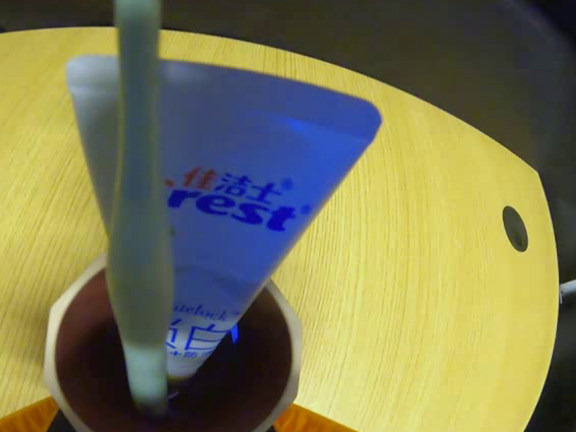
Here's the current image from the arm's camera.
**Question:** How far is pixel x=81, y=414 from me, looking through this camera? No need to be exact. Don't use digits.
**Answer:** Sixty-five millimetres.

**Question:** How far is pixel x=329, y=83 from me, looking through this camera? No need to be exact. Don't use digits.
**Answer:** Three hundred eighteen millimetres.

**Question:** How far is pixel x=26, y=420 from me, looking through this camera? No need to be exact. Don't use digits.
**Answer:** Sixty-nine millimetres.

**Question:** How far is pixel x=305, y=261 from me, looking through this camera? No need to be exact. Don't use digits.
**Answer:** Two hundred seventeen millimetres.

**Question:** How far is pixel x=74, y=268 from me, looking through this camera? No need to be exact. Don't use digits.
**Answer:** One hundred sixty-four millimetres.

**Question:** How far is pixel x=422, y=173 from me, looking through this camera? No need to be exact. Don't use digits.
**Answer:** Three hundred one millimetres.

**Question:** Estimate the distance that separates pixel x=305, y=261 and pixel x=422, y=173. No need to be exact. Don't use digits.
**Answer:** One hundred seventy millimetres.

**Question:** distance between pixel x=26, y=420 and pixel x=74, y=268? No need to be exact. Don't use digits.
**Answer:** One hundred fifteen millimetres.

